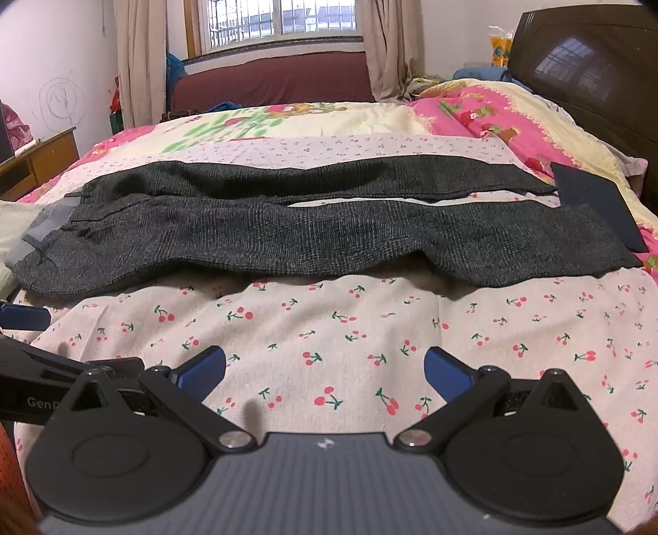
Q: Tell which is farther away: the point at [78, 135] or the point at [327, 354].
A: point at [78, 135]
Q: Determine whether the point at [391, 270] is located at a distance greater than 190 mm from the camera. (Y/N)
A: Y.
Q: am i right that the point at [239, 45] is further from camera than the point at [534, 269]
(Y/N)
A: Y.
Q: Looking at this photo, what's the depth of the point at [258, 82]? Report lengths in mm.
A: 1894
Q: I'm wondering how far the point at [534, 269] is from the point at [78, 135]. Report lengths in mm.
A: 2820
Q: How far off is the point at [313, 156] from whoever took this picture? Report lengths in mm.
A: 569
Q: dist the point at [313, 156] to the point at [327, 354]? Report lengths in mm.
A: 465
